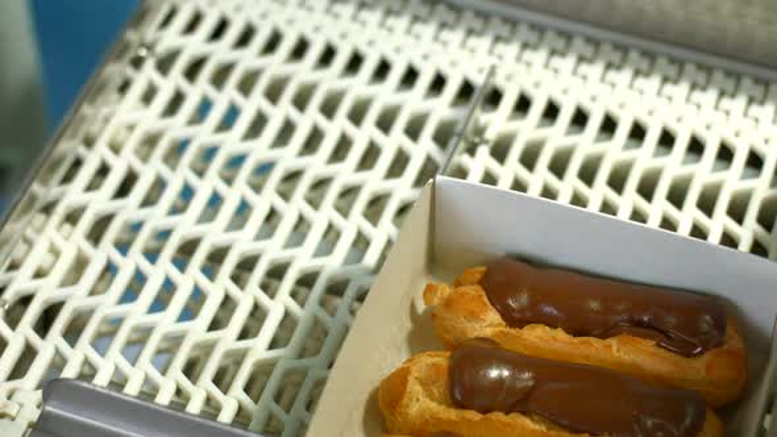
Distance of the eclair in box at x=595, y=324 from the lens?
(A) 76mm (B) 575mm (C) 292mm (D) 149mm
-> B
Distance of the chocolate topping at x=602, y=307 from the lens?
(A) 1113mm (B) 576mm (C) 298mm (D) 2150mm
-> B
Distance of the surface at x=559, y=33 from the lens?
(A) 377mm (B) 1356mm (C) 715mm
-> C
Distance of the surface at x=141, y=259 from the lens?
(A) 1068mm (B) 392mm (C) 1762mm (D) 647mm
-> D
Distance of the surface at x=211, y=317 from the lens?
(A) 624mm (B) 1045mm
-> A
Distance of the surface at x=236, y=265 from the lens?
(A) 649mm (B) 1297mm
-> A
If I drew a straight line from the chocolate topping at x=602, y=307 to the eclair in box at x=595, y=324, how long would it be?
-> 7mm
